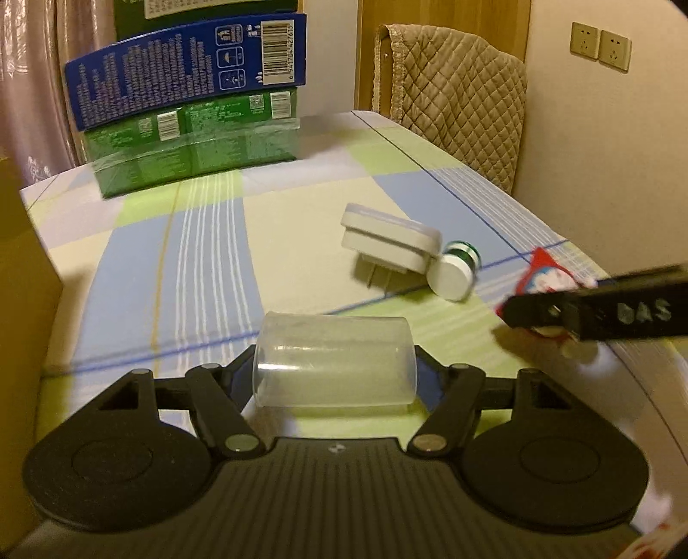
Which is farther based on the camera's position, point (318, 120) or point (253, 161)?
point (318, 120)

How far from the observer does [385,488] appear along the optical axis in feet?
0.158

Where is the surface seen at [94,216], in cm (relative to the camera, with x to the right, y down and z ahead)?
(-28.6, -6.7, 29.5)

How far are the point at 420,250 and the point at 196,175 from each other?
29.9cm

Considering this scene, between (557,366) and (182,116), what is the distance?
0.417 meters

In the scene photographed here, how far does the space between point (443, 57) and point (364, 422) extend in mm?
644

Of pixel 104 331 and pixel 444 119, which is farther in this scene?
pixel 444 119

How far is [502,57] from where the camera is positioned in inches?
21.17

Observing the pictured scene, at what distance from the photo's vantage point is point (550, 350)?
0.591 feet

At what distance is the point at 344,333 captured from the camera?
0.140 metres

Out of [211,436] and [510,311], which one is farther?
[510,311]

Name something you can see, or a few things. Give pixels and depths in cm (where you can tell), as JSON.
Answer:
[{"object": "clear plastic cup", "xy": [335, 361]}, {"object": "tablecloth", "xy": [207, 240], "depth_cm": 26.1}, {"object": "white plug-in night light", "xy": [391, 240], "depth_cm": 19.1}, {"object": "white cap", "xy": [453, 275], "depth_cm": 20.4}, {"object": "quilted cover", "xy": [460, 99], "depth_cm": 56.9}]

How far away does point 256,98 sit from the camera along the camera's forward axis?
1.034ft

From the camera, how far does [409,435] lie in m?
0.145

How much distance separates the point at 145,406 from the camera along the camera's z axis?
2.65 inches

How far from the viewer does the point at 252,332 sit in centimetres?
19.2

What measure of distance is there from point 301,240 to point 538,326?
188mm

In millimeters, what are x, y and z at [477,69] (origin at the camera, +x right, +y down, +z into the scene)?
(300, -438, 541)
